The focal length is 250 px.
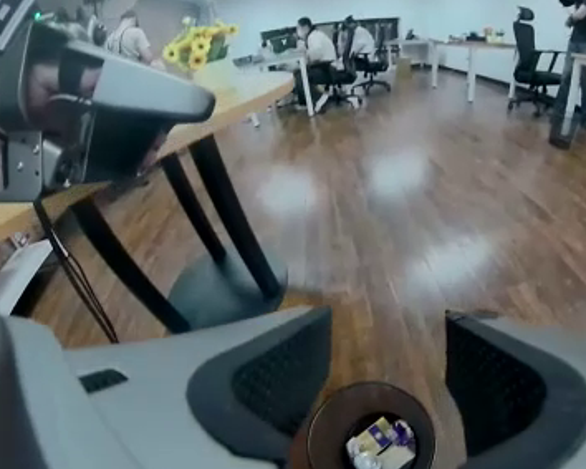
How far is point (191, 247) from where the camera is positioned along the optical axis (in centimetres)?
145.0

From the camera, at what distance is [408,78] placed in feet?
12.58

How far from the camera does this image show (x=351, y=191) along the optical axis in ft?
4.70

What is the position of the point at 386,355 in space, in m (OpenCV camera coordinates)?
(0.260, 0.381, 0.714)

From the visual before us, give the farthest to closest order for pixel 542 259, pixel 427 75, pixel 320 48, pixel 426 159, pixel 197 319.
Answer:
pixel 427 75, pixel 320 48, pixel 426 159, pixel 197 319, pixel 542 259

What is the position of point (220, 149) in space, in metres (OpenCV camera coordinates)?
(-0.802, -0.869, 2.702)

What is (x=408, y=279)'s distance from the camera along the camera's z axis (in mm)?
873

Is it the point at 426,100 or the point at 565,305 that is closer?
the point at 565,305

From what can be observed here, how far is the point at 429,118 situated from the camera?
2020mm

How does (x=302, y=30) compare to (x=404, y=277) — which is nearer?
(x=404, y=277)

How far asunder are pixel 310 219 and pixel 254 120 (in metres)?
2.20

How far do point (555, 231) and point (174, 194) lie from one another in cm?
249.4

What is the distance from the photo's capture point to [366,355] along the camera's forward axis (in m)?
0.74

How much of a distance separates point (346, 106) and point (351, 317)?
9.389ft

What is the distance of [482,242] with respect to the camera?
841mm

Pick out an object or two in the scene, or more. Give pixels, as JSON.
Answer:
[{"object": "bin", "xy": [325, 441]}]

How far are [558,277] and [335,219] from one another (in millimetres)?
1044

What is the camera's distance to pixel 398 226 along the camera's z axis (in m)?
1.10
